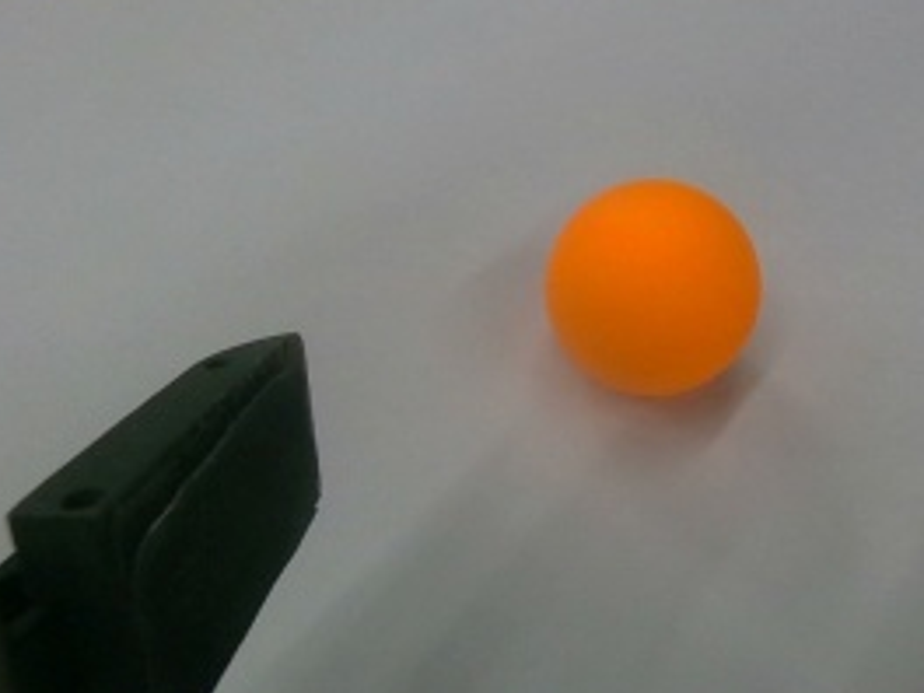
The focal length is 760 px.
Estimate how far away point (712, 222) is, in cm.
13.1
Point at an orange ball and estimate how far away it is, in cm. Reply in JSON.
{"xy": [652, 264], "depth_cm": 12.6}
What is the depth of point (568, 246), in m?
0.13
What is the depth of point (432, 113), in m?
0.20
